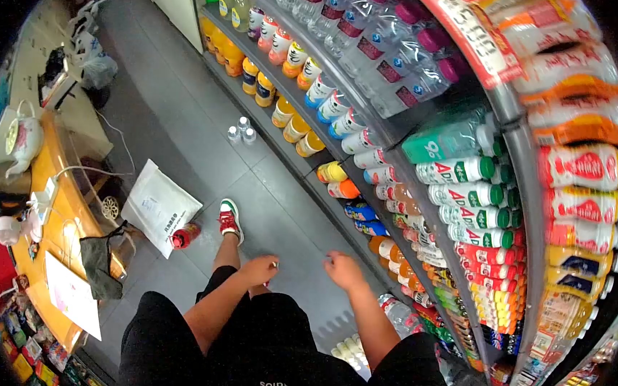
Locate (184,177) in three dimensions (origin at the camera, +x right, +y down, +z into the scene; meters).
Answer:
(-0.679, -0.090, 1.071)

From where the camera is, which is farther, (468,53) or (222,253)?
(222,253)

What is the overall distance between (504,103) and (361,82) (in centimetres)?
29.8

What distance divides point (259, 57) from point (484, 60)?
713mm

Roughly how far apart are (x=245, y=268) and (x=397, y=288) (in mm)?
1140

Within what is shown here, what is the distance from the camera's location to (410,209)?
2.206 ft

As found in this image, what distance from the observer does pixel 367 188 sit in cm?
79.5

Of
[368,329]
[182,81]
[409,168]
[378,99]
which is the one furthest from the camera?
[182,81]

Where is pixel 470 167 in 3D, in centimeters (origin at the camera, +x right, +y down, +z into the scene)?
(30.4, -5.2, 33.7)

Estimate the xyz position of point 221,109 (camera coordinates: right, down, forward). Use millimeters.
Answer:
(-502, -487, 1145)

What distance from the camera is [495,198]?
0.31 m

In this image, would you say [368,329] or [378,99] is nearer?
[368,329]

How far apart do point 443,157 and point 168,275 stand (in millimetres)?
1511

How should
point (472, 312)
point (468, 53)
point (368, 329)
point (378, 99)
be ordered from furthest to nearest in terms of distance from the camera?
1. point (472, 312)
2. point (378, 99)
3. point (368, 329)
4. point (468, 53)

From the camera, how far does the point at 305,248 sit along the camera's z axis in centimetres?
128.5

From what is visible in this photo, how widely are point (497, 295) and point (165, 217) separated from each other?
1.47 meters

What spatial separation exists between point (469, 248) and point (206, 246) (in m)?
1.20

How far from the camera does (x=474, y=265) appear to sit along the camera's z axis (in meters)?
0.48

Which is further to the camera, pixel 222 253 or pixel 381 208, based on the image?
pixel 222 253

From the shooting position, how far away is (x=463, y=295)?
59.7 centimetres

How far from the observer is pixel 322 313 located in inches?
53.32

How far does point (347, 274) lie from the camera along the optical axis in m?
0.48

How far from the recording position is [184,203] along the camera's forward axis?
3.402 ft
